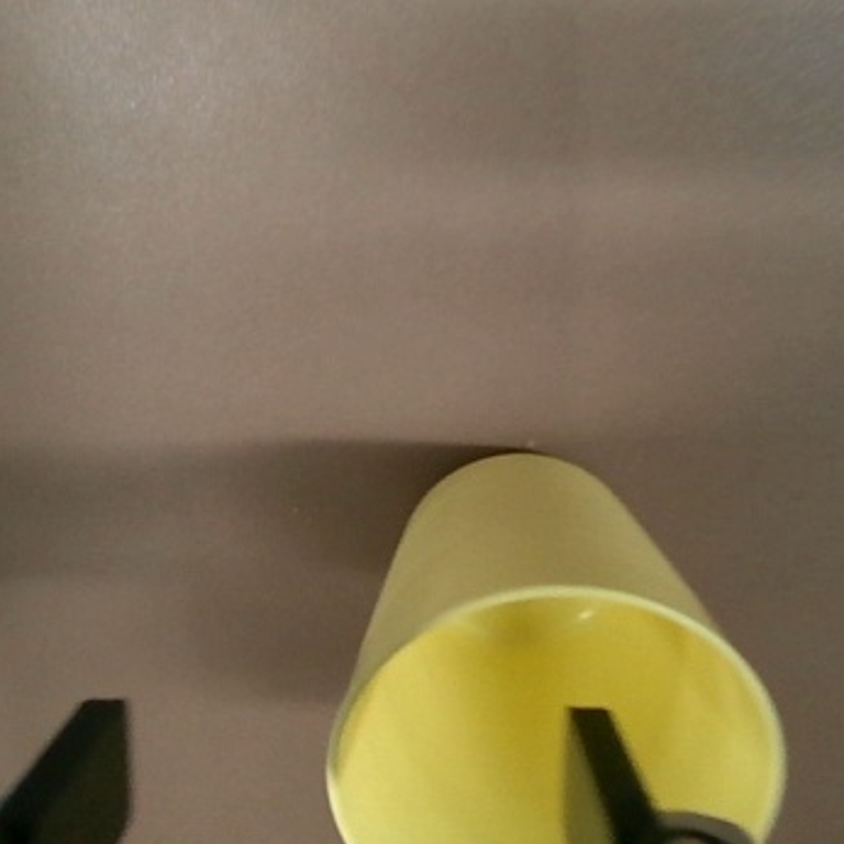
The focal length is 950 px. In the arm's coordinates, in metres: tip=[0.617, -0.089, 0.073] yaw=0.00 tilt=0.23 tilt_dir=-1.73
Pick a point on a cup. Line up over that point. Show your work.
Cup: at (450, 772)
Spot straight below the gripper: (345, 775)
Error right in the image: about 0.018 m
Error up in the image: about -0.022 m
Image right, in the arm's axes = (cos(yaw), sin(yaw)) = (cos(0.00), sin(0.00)) = (1.000, 0.000)
Image up, in the arm's axes = (-sin(yaw), cos(yaw)) = (0.000, 1.000)
Move = error right * image right + error up * image up = 0.018 * (1.000, 0.000) + (-0.022) * (0.000, 1.000) = (0.018, -0.022) m
Target = tip + move = (0.617, -0.089) + (0.018, -0.022) = (0.635, -0.111) m
Distance to move = sqrt(0.018^2 + (-0.022)^2) = 0.028 m
Already lined up (within 0.02 m)? 0.028 >= 0.02, so no
